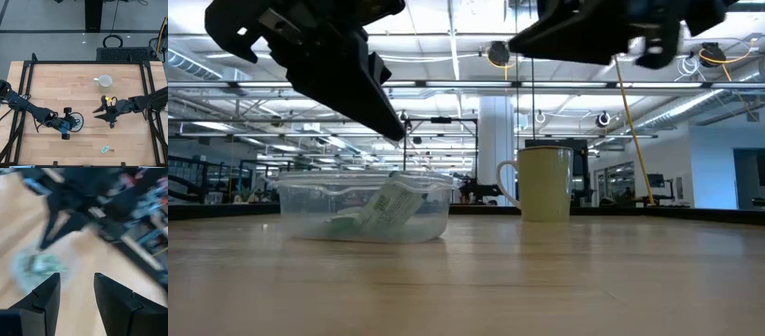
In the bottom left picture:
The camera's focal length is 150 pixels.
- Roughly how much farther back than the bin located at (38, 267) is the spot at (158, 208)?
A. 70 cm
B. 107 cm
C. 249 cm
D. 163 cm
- D
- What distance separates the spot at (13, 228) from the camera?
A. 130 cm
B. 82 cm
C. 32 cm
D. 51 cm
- C
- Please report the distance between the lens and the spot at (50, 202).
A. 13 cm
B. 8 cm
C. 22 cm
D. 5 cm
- C
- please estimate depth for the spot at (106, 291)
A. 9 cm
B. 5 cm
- A
